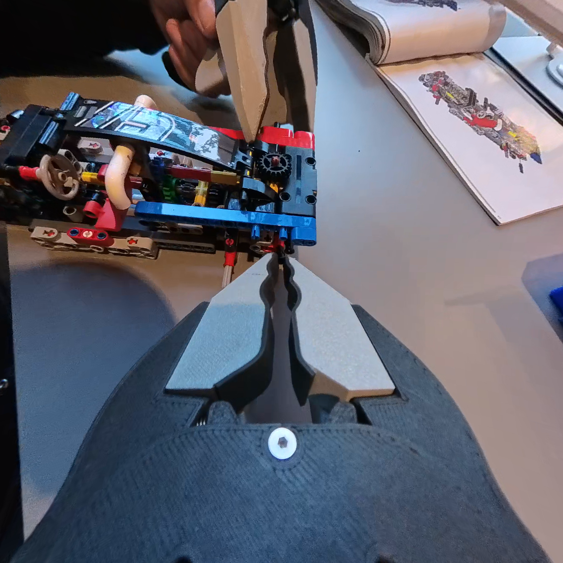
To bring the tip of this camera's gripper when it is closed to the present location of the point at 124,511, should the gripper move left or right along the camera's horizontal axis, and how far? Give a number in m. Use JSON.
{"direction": "left", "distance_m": 0.027}

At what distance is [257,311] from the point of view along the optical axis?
9.1cm

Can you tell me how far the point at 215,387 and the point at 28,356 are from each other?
147mm

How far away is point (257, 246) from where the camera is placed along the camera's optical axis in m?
0.16

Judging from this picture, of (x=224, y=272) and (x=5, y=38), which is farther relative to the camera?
(x=5, y=38)

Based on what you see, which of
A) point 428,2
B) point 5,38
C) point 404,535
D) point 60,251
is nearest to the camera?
point 404,535

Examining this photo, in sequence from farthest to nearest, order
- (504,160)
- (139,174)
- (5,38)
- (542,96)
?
(542,96)
(504,160)
(5,38)
(139,174)

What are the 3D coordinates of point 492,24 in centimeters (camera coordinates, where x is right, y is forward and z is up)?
(27.6, 30.8, 33.5)

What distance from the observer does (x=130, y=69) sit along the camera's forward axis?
0.793 ft

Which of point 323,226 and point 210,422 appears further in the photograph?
point 323,226

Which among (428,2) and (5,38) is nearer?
(5,38)

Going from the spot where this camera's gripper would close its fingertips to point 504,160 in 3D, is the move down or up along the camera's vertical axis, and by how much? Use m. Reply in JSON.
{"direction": "up", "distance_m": 0.118}

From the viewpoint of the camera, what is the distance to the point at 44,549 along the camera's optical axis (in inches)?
1.56

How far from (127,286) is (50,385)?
6.6 cm

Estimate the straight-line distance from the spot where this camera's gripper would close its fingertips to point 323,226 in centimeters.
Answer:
6.6

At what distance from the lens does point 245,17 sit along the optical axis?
0.13 m

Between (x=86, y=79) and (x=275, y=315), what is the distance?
0.29 metres

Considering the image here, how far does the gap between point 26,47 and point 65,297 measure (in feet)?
0.77

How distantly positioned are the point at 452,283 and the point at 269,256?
159mm

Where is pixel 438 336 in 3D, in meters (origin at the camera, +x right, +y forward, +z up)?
(0.114, 0.172, -0.040)

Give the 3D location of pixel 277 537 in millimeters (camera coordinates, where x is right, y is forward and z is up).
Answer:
(-1, 38, -42)

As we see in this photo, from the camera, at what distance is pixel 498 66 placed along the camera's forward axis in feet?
1.09

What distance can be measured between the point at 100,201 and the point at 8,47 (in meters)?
0.21

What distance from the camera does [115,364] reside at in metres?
0.14

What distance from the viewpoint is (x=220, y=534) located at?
0.127ft

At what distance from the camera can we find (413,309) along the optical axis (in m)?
0.18

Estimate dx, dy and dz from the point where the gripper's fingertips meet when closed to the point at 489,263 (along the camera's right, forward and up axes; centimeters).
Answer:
(17.9, 5.0, 0.1)
